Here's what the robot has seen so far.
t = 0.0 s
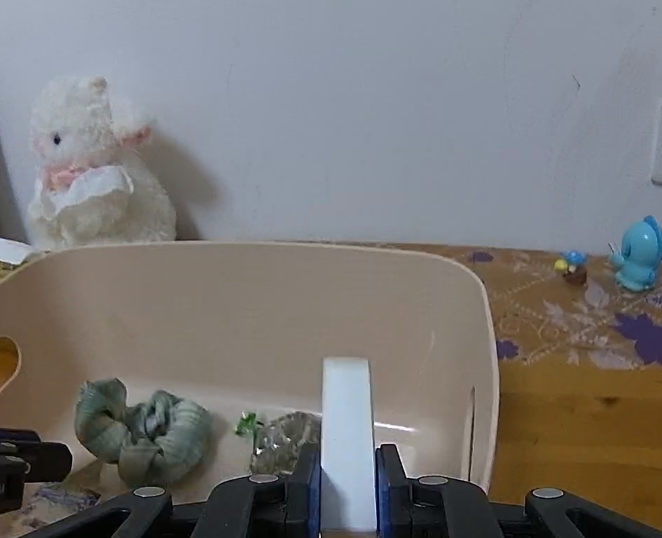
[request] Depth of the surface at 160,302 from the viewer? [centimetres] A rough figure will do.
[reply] 33 cm
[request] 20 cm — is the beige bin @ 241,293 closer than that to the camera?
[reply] no
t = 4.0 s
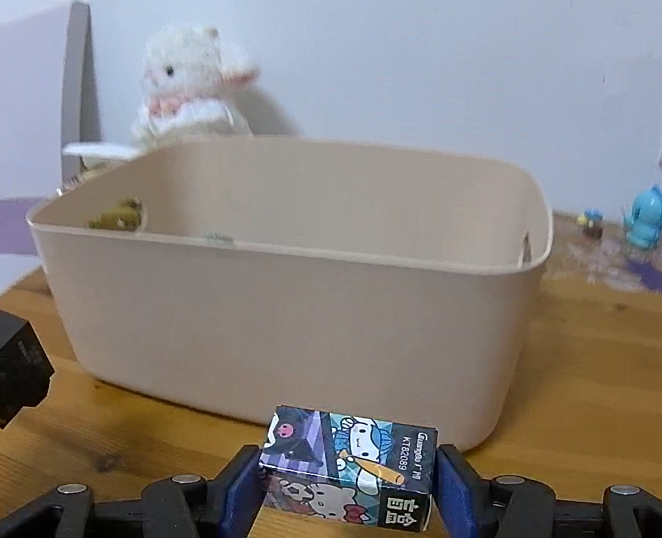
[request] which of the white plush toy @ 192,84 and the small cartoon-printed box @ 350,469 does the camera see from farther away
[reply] the white plush toy
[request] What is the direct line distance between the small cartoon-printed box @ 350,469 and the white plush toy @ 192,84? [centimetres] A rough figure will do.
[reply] 56 cm
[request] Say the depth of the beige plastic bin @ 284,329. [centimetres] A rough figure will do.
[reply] 24 cm
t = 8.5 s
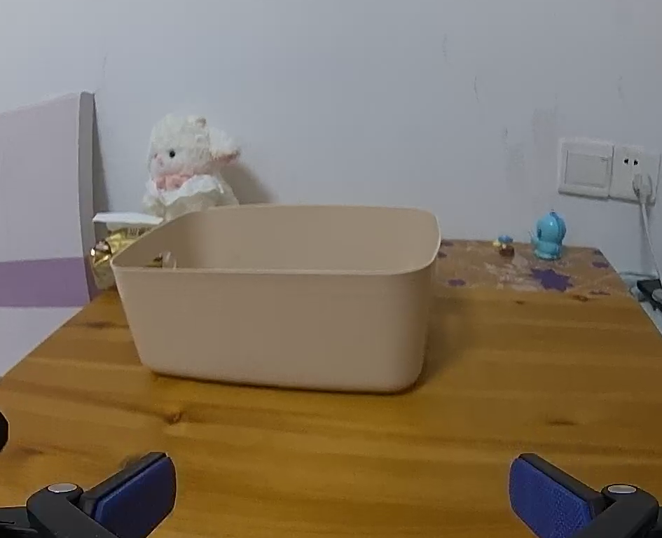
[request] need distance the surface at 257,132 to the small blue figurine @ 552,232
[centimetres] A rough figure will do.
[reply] 50 cm
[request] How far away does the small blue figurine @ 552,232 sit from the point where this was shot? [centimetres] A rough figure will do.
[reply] 74 cm
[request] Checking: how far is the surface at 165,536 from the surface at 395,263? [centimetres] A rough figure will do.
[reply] 39 cm
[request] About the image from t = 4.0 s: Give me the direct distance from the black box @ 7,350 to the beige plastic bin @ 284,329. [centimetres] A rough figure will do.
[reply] 13 cm
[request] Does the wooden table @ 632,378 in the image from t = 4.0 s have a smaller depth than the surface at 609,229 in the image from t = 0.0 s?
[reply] yes
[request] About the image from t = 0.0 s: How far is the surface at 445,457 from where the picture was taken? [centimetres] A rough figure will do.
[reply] 28 cm
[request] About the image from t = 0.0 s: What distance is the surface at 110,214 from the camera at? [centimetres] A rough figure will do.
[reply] 48 cm
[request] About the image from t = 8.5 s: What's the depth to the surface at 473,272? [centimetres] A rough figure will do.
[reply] 72 cm
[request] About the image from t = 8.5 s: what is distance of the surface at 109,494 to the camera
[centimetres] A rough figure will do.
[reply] 9 cm
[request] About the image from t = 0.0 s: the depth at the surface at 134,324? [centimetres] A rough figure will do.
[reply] 35 cm
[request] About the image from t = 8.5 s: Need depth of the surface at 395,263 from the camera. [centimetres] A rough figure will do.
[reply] 60 cm
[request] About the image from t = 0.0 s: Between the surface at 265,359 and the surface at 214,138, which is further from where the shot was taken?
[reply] the surface at 214,138
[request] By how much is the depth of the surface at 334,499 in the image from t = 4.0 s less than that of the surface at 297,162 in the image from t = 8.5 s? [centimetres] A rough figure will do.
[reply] 74 cm
